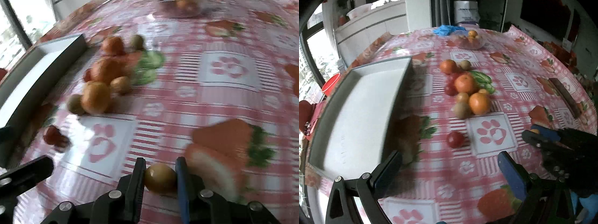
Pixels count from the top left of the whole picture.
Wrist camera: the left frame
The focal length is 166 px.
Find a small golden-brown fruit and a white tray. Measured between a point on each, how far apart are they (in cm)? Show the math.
Small golden-brown fruit: pixel (159, 177), depth ≈ 9.9 cm
White tray: pixel (37, 88), depth ≈ 21.1 cm
Offset in the image plane ≈ 21.6 cm
Depth offset = 21.1 − 9.9 = 11.2 cm
Total distance = √(offset in the image plane² + depth offset²) = √(21.6² + 11.2²) = 24.3 cm
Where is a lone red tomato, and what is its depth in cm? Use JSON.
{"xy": [53, 136], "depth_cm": 16.2}
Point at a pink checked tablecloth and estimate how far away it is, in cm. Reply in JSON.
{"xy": [228, 109], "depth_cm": 15.4}
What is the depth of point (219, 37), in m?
0.235
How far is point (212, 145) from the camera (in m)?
0.137
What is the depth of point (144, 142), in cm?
15.2
